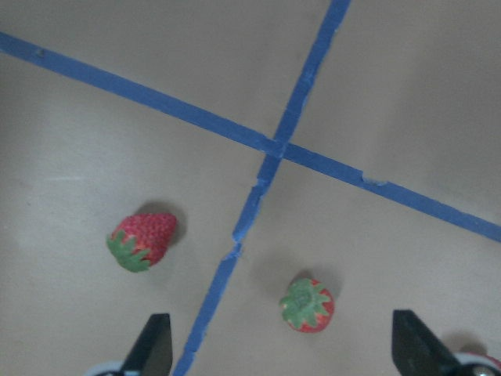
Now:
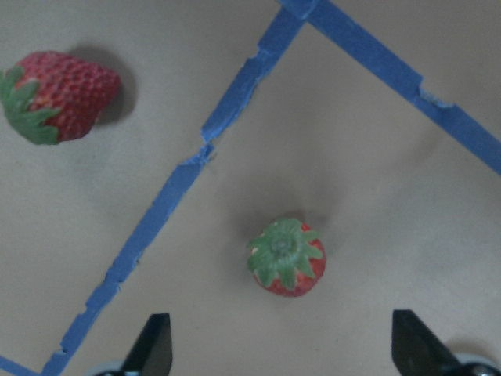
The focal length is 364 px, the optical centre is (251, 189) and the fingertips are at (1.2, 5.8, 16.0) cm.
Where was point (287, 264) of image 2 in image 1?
[308, 310]
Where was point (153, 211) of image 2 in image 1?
[210, 296]
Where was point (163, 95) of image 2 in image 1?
[203, 220]
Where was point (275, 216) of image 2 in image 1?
[292, 279]
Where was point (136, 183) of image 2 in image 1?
[195, 279]
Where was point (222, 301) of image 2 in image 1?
[270, 348]
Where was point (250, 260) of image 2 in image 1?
[284, 313]
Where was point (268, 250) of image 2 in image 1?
[293, 304]
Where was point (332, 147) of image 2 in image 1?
[318, 226]
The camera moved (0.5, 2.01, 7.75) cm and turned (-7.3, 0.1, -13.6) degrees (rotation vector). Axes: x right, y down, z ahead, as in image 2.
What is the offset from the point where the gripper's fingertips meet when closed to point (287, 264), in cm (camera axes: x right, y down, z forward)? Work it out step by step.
In image 1: (308, 310)
Lens distortion: small
Corrected for the turn = (308, 310) rotated by (7.3, -0.1, 13.6) degrees = (282, 270)
Disparity in y = 270 - 264 = 6 px, too small to triangulate
Estimated depth ≈ 13.9 cm
Right of the camera = (x - centre x) · depth / focal length = (287 - 251) · 13.9 / 364 = 1.4 cm
Down from the camera = (y - centre y) · depth / focal length = (264 - 189) · 13.9 / 364 = 2.9 cm
From the fingertips = (right, down, depth) - fingertips = (1.4, 2.9, 13.9) - (1.2, 5.8, 16.0) = (0.2, -2.9, -2.1) cm
Would the fingertips close on that exact spot? no
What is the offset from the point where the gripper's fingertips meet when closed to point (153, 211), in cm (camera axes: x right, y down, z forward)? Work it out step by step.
In image 1: (210, 296)
Lens distortion: small
Corrected for the turn = (210, 296) rotated by (7.3, -0.1, 13.6) degrees = (192, 235)
Disparity in x = 192 - 153 = 39 px
Pixels from centre = 192 - 251 = -59 px
Depth = (focal length · move right - pixels from centre · move ahead) / disparity = (364 · 0.5 - (-59) · 7.75) / 39 = (182 - (-457.25)) / 39 = 639.25 / 39 = 16.4 cm
Right of the camera = (x - centre x) · depth / focal length = (153 - 251) · 16.4 / 364 = -4.4 cm
Down from the camera = (y - centre y) · depth / focal length = (211 - 189) · 16.4 / 364 = 1.0 cm
From the fingertips = (right, down, depth) - fingertips = (-4.4, 1.0, 16.4) - (1.2, 5.8, 16.0) = (-5.6, -4.8, 0.4) cm
Would the fingertips close on that exact spot? no
